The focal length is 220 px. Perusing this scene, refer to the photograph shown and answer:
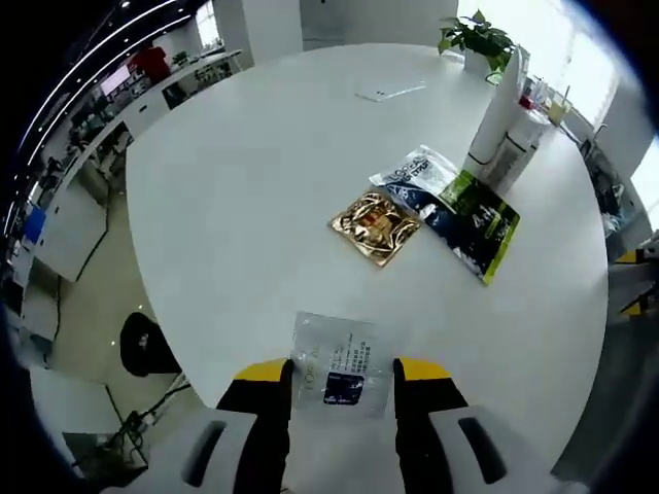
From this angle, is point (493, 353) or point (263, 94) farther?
point (263, 94)

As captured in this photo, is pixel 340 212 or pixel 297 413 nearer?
pixel 297 413

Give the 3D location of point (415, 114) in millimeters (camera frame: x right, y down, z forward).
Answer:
(123, -236, 277)

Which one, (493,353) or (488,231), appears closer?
(493,353)

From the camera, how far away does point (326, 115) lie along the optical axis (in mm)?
271

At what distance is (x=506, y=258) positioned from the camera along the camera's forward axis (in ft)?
0.558

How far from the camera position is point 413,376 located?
0.085 metres

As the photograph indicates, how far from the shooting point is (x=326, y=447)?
0.112m

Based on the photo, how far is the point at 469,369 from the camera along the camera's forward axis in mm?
132

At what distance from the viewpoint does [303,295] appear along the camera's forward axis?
0.160 m

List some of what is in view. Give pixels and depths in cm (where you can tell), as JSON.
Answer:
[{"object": "green-and-dark sachet", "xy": [471, 221], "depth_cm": 18.7}, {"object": "gold sachet", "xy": [376, 221], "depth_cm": 18.7}, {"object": "shorter white bottle", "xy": [520, 149]}, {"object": "white-and-blue sachet", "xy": [414, 170], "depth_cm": 21.6}, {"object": "dark label", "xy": [343, 389], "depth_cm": 10.1}, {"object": "potted plant", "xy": [474, 36]}]

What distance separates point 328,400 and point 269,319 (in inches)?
3.03

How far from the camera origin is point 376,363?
0.105m

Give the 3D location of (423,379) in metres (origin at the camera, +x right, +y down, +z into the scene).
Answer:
(0.038, 0.053, 0.082)

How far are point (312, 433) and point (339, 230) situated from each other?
163 mm

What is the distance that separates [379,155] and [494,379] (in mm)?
254

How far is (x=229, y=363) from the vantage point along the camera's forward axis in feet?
0.449

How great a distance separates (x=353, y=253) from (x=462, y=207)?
0.415 feet
